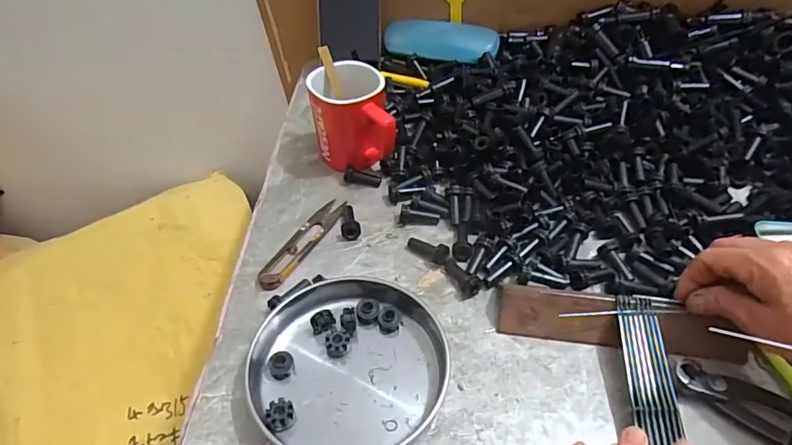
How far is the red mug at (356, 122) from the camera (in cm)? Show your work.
Edge pixels: (341, 60), (363, 170)
Actual size ≈ 11.4 cm
Size in pixels = sqrt((363 - 341)^2 + (170 - 60)^2) = 112 px
Focal length ≈ 490 px
Depth = focal length * actual size / size in pixels = 490 * 11.4 / 112 = 49.9 cm
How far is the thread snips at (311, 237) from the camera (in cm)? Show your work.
Edge pixels: (345, 201), (264, 290)
Actual size ≈ 11.0 cm
Size in pixels = sqrt((345 - 264)^2 + (290 - 201)^2) = 120 px
Depth = focal length * actual size / size in pixels = 490 * 11.0 / 120 = 44.9 cm
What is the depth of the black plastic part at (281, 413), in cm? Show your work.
Edge pixels: (280, 397), (280, 432)
Actual size ≈ 2.4 cm
Size in pixels = 432 - 397 = 35 px
Depth = focal length * actual size / size in pixels = 490 * 2.4 / 35 = 33.6 cm
